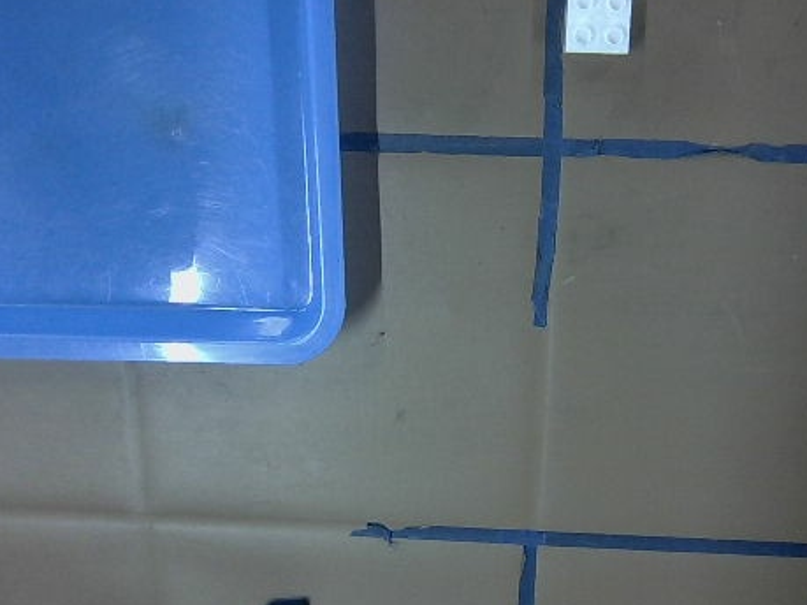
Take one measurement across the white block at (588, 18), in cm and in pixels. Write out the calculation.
True size ~ 3.2 cm
Opposite edges: (565, 18), (630, 20)
Apparent size = sqrt((630 - 565)**2 + (20 - 18)**2) = 65 px
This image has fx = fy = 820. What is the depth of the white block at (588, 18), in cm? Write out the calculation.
Distance from the camera = focal length * true size / apparent size = 820 * 3.2 / 65 = 40.4 cm
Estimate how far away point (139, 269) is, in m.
0.47
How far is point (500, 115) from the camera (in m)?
0.44
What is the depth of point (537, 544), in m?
0.51
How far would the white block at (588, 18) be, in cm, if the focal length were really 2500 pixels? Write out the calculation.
Distance from the camera = focal length * true size / apparent size = 2500 * 3.2 / 65 = 123.1 cm
